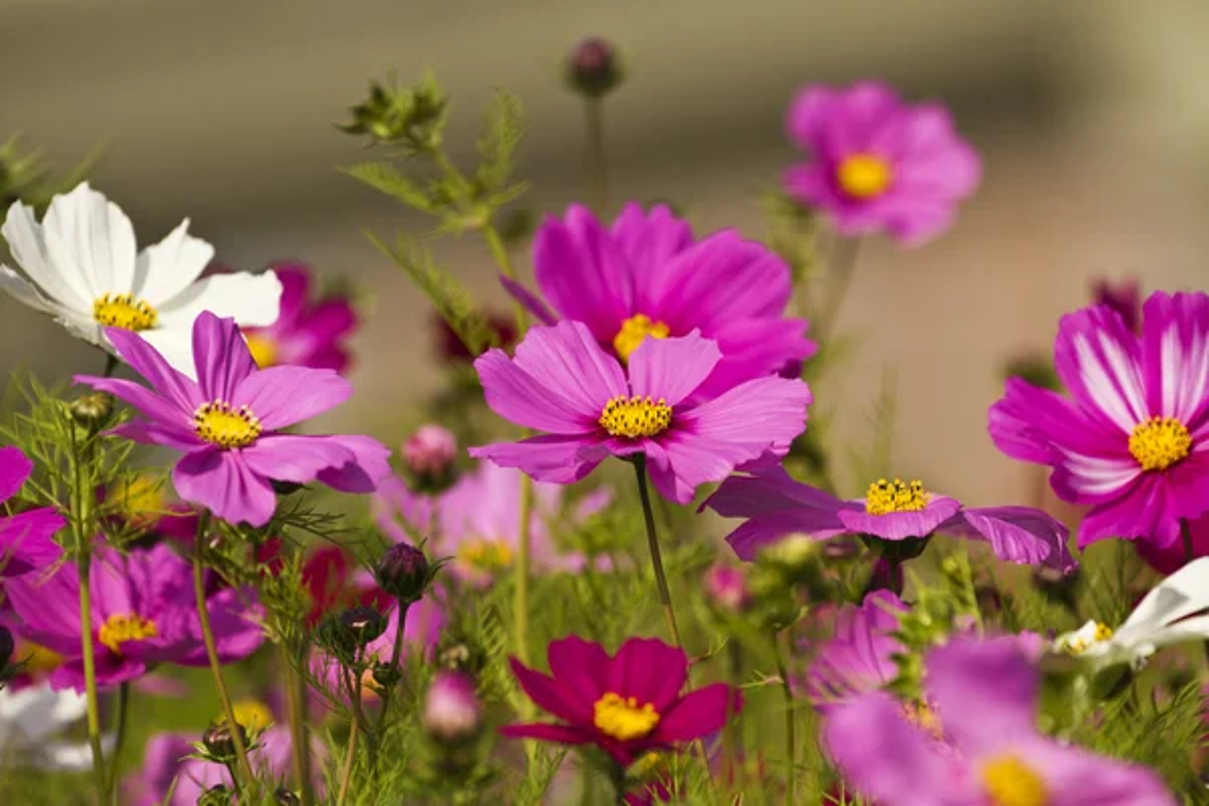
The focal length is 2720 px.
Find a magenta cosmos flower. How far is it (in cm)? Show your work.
Pixel: (881, 518)
Edges: (708, 502), (1066, 534)
Span in pixels = sqrt((1066 - 708)**2 + (534 - 502)**2) = 359 px
Real span ~ 7.7 cm
Depth = focal length * real span / span in pixels = 2720 * 7.7 / 359 = 58.3 cm
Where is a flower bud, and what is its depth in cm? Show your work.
Pixel: (452, 710)
Edges: (450, 672), (454, 744)
Span in pixels = sqrt((454 - 450)**2 + (744 - 672)**2) = 72 px
Real span ~ 1.5 cm
Depth = focal length * real span / span in pixels = 2720 * 1.5 / 72 = 56.7 cm
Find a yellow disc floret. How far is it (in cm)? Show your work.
Pixel: (635, 418)
Edges: (599, 420), (669, 416)
Span in pixels = sqrt((669 - 599)**2 + (420 - 416)**2) = 70 px
Real span ~ 1.6 cm
Depth = focal length * real span / span in pixels = 2720 * 1.6 / 70 = 62.2 cm
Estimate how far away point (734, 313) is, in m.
0.69
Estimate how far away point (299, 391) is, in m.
0.58
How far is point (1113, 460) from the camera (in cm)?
61.9
